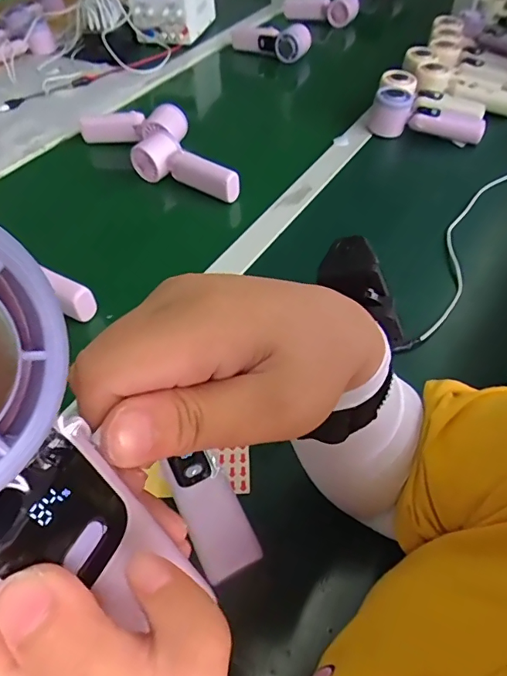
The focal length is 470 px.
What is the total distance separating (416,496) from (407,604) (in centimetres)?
5.7

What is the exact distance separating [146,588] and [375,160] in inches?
28.05

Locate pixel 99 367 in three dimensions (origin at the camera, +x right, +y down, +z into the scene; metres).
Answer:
(-0.043, 0.008, 0.133)

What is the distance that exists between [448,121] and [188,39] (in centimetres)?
63.6

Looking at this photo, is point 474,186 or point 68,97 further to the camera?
point 68,97

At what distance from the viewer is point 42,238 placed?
70.1 centimetres

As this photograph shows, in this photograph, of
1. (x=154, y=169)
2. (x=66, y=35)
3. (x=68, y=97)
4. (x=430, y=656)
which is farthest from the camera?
(x=66, y=35)

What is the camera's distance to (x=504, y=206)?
2.160ft

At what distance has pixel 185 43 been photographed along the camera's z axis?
1.035m

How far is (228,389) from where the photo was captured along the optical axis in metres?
0.145

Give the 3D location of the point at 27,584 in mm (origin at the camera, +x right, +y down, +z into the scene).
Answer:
(-48, 52, 100)

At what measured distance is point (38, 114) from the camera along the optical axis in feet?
2.797

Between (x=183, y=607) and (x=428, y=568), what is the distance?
0.193m

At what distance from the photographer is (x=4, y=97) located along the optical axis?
34.83 inches

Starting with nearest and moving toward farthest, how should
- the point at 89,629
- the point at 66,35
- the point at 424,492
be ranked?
the point at 89,629 → the point at 424,492 → the point at 66,35

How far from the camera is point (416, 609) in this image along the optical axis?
0.239 metres

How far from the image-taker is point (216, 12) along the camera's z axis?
1.121 meters

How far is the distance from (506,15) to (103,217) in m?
0.828

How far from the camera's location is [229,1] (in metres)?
1.135

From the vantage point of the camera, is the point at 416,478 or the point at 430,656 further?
the point at 416,478

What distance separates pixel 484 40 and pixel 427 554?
934mm

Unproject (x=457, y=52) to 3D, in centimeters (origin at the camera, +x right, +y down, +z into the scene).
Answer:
(34.7, -48.5, 80.3)
